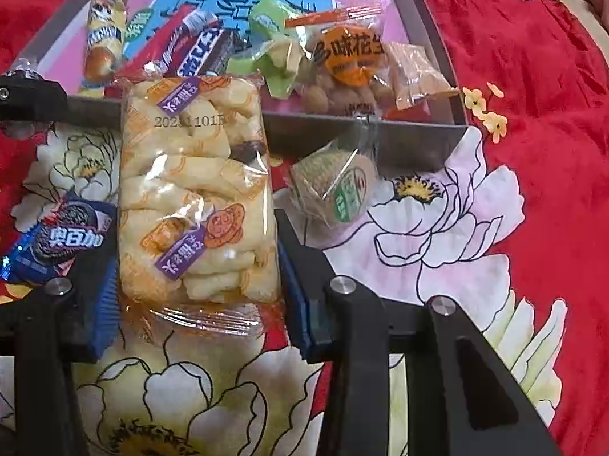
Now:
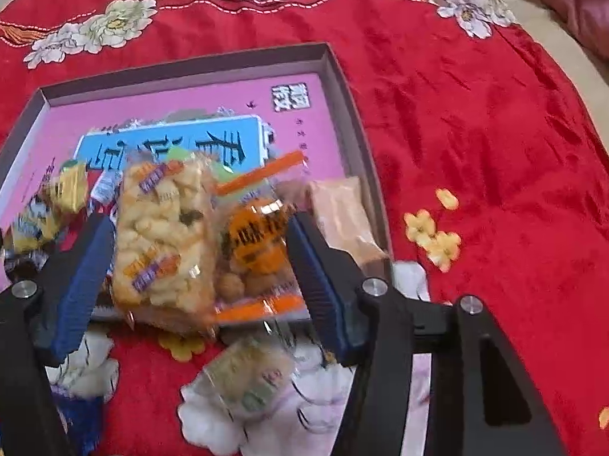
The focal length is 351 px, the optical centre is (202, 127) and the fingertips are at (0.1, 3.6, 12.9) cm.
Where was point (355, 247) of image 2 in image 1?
[429, 81]
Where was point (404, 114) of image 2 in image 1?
[458, 19]
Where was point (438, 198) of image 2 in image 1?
[487, 85]
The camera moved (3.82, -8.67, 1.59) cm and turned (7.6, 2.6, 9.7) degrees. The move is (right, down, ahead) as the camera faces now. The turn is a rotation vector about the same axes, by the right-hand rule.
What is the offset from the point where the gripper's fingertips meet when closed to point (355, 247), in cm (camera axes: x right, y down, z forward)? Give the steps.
Match in image 1: (429, 81)
Lens distortion: too large to triangulate
Depth: about 16.1 cm
Right of the camera: about 7.9 cm
Down from the camera: about 6.2 cm
From the fingertips = (right, down, depth) - fingertips = (7.9, 6.2, 16.1) - (0.1, 3.6, 12.9) = (7.8, 2.6, 3.2) cm
Between the fingers? no
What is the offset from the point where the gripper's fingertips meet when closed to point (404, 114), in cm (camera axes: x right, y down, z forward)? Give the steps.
Match in image 1: (458, 19)
Lens distortion: too large to triangulate
Depth: about 24.1 cm
Right of the camera: about 15.7 cm
Down from the camera: about -1.0 cm
From the fingertips = (right, down, depth) - fingertips = (15.7, -1.0, 24.1) - (0.1, 3.6, 12.9) = (15.6, -4.6, 11.2) cm
Between the fingers? no
